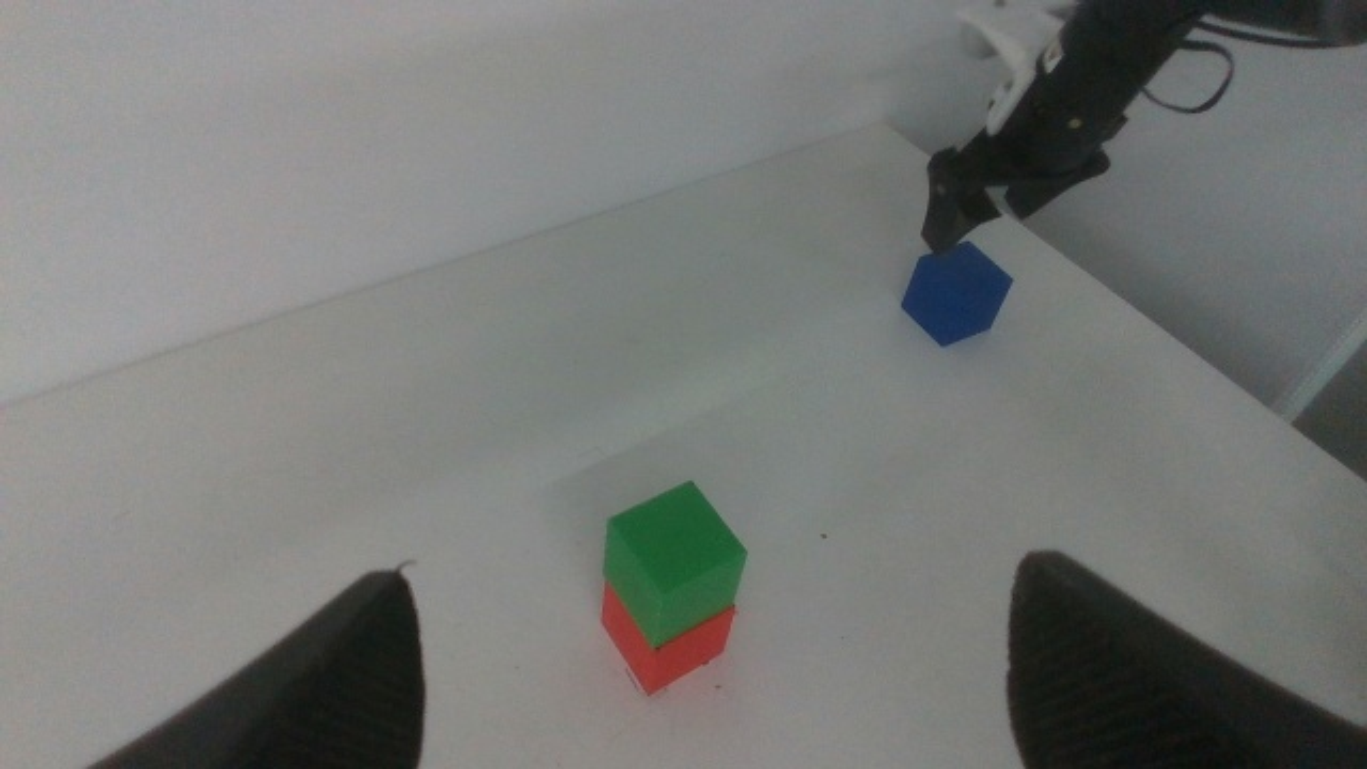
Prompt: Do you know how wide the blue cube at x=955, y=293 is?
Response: 7.1 centimetres

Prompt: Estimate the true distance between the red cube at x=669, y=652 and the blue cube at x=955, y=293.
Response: 34.6 centimetres

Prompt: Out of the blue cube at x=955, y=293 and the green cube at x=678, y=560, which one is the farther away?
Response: The blue cube

